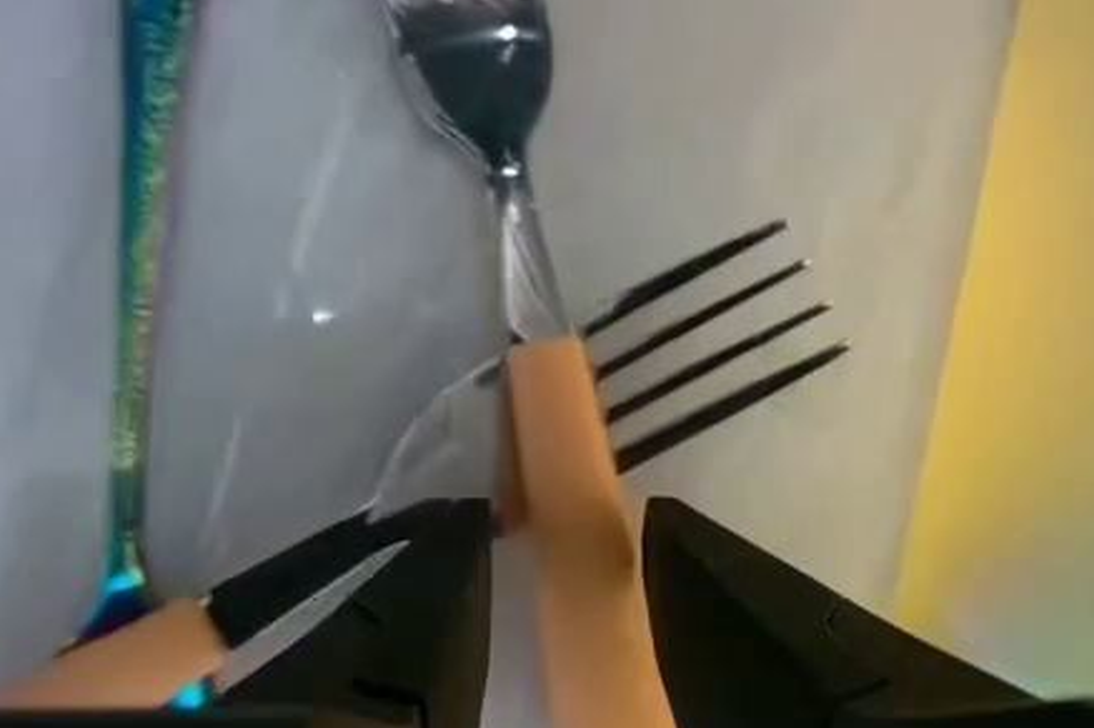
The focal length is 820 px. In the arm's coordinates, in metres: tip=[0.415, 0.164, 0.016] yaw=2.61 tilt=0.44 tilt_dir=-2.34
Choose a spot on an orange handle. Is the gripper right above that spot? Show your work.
Orange handle: at (564, 546)
Spot straight below the gripper: (595, 547)
Offset right in the image ≈ -0.004 m
Offset up in the image ≈ 0.000 m
Image right, in the arm's axes = (cos(yaw), sin(yaw)) = (cos(2.61), sin(2.61)) = (-0.862, 0.507)
Image up, in the arm's axes = (-sin(yaw), cos(yaw)) = (-0.507, -0.862)
Move = offset right * image right + offset up * image up = -0.004 * (-0.862, 0.507) + 0.000 * (-0.507, -0.862) = (0.003, -0.002) m
Goal = tip + move = (0.415, 0.164) + (0.003, -0.002) = (0.418, 0.162) m
Distance to move = sqrt(0.003^2 + (-0.002)^2) = 0.004 m
Lined up (within 0.02 m)? 0.004 < 0.02, so yes
